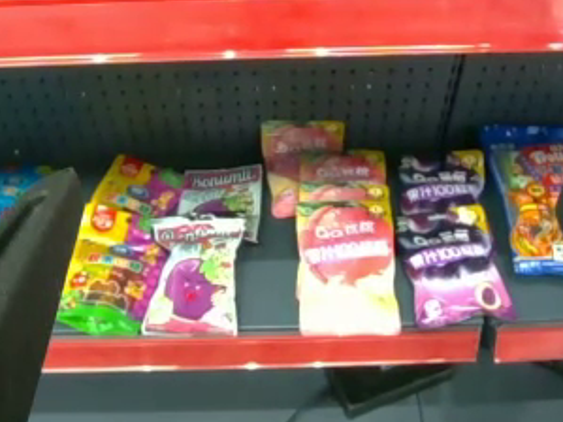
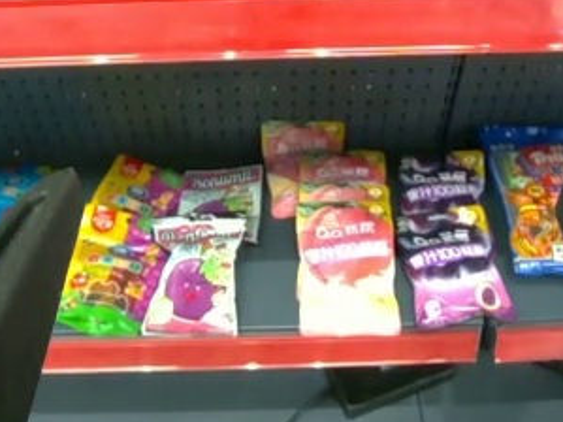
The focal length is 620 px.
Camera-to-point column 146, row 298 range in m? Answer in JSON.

{"value_m": 0.710}

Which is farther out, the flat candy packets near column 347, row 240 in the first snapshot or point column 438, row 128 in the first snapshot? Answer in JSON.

{"value": "point column 438, row 128 in the first snapshot"}

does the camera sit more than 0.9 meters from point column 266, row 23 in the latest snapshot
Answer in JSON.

{"value": false}

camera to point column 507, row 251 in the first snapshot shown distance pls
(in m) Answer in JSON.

{"value_m": 0.741}

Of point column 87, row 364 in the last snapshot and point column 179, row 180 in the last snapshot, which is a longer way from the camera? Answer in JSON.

{"value": "point column 179, row 180 in the last snapshot"}

